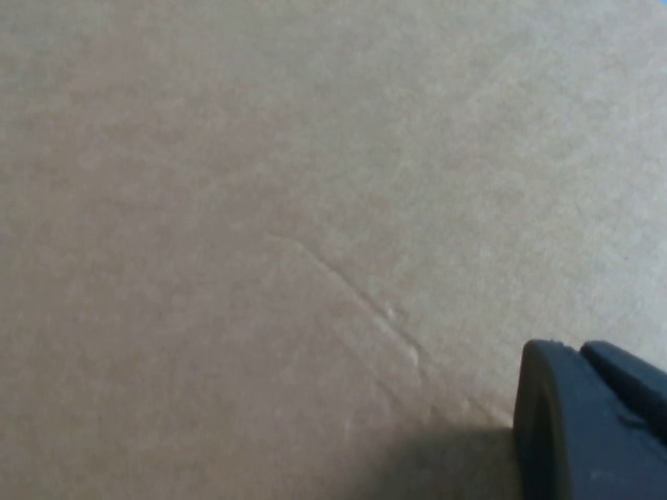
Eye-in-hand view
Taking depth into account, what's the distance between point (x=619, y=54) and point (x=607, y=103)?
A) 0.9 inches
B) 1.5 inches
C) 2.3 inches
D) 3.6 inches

A

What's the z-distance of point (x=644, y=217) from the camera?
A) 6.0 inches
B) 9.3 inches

A

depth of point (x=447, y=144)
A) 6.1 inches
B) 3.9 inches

A

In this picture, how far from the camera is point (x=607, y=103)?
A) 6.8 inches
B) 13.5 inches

A

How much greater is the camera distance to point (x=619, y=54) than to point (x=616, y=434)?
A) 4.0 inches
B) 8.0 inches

A

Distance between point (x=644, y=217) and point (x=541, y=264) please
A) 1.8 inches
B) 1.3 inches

B

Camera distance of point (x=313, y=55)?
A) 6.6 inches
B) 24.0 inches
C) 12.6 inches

A

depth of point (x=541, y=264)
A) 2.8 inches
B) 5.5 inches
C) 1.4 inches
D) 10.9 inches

B

